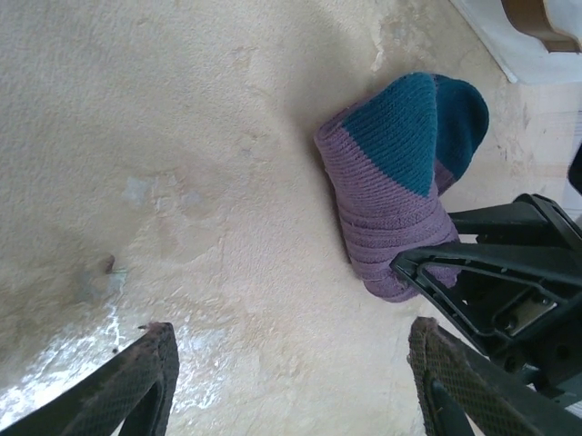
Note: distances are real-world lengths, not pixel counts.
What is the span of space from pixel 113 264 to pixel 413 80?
0.400ft

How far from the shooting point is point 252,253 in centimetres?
14.4

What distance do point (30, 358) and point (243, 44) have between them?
119mm

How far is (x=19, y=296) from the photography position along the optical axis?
3.60 inches

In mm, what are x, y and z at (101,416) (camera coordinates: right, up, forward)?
(-32, -35, 61)

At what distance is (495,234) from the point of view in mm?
183

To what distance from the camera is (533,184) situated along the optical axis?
46.1cm

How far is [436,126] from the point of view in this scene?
13.9cm

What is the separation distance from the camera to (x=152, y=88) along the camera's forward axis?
109 mm

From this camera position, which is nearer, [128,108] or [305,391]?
[128,108]

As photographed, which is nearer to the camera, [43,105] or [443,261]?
[43,105]

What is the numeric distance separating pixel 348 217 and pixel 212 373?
3.48 inches

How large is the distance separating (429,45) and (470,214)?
0.381ft

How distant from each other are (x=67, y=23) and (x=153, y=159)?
41 mm

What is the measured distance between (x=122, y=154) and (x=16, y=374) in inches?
2.58

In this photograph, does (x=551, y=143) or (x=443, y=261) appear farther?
(x=551, y=143)

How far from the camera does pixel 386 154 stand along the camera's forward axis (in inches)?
5.48

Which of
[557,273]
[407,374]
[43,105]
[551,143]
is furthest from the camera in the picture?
[551,143]

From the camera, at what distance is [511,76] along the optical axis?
330 millimetres

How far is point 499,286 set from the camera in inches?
6.93

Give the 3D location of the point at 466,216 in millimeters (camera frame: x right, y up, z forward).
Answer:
(94, 0, 184)

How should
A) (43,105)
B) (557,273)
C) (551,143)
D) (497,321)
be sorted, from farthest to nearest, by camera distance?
1. (551,143)
2. (497,321)
3. (557,273)
4. (43,105)

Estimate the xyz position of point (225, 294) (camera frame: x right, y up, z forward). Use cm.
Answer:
(-2.4, -3.1, 13.7)
